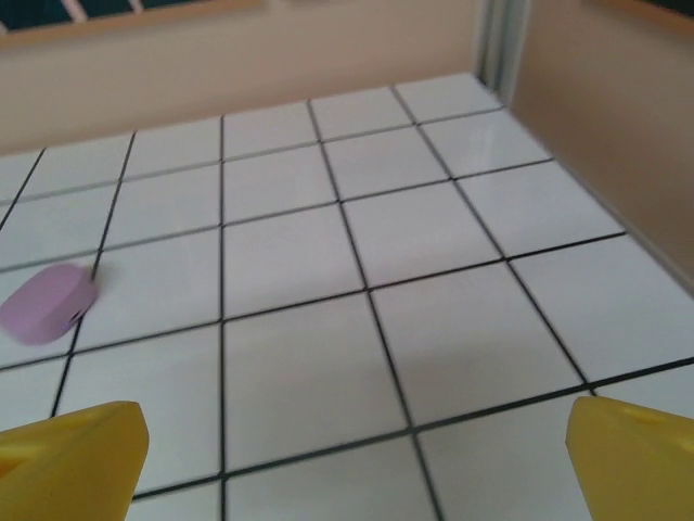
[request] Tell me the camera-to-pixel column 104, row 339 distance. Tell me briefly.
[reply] 28.3 centimetres, roughly.
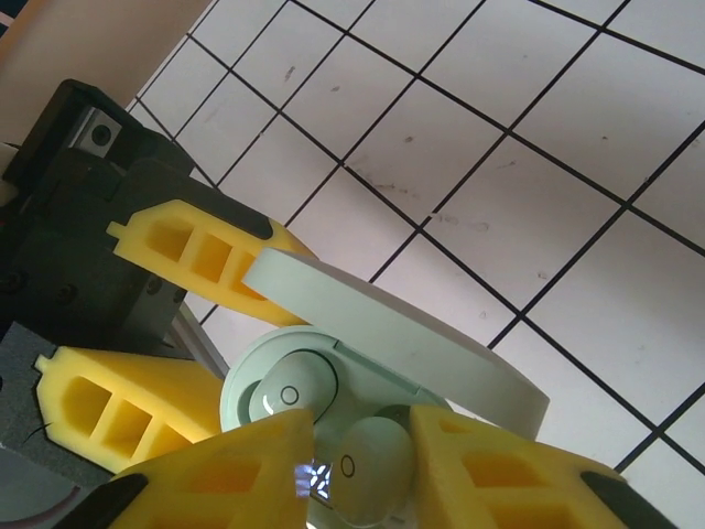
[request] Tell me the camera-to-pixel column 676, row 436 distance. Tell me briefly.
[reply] 24.6 centimetres, roughly.
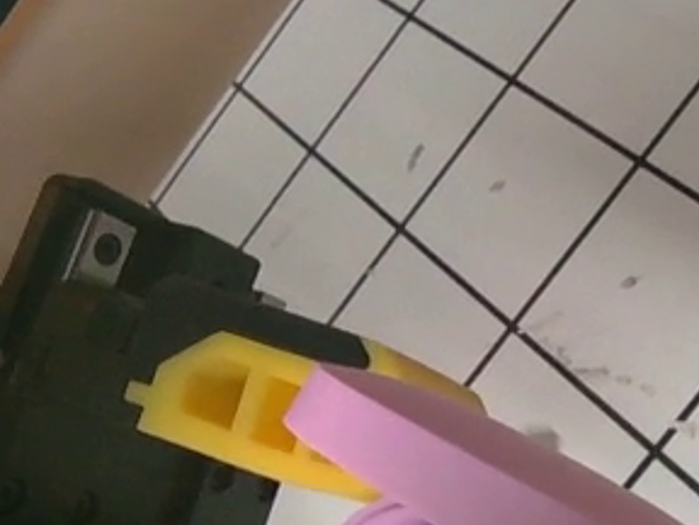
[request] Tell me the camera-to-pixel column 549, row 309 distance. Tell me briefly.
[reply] 45.1 centimetres, roughly.
